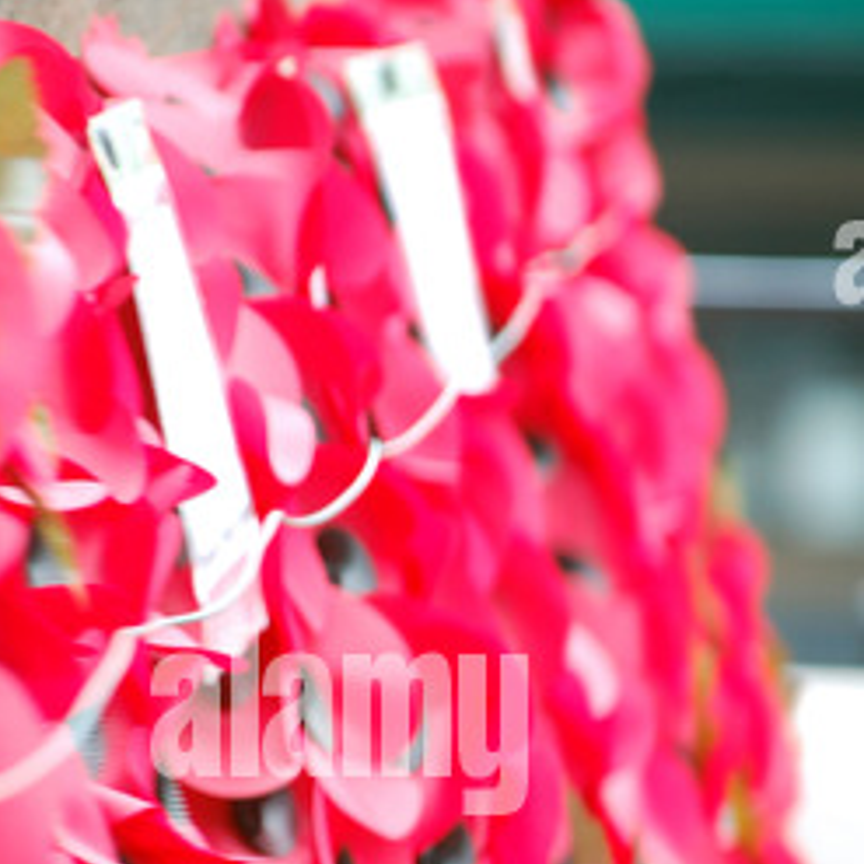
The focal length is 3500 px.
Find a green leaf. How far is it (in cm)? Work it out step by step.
Location: (12, 141)
Opposite edges: (8, 61), (15, 218)
Span in the image = sqrt((15 - 8)^2 + (218 - 61)^2) = 157 px
True span ≈ 3.0 cm
Depth = focal length * true span / span in the image = 3500 * 3.0 / 157 = 66.9 cm
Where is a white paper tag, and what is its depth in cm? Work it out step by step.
Location: (183, 369)
Opposite edges: (127, 103), (246, 641)
Span in the image = sqrt((246 - 127)^2 + (641 - 103)^2) = 551 px
True span ≈ 12.5 cm
Depth = focal length * true span / span in the image = 3500 * 12.5 / 551 = 79.4 cm
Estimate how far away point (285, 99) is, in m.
0.888
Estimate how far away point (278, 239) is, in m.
0.868
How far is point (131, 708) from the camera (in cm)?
73.3
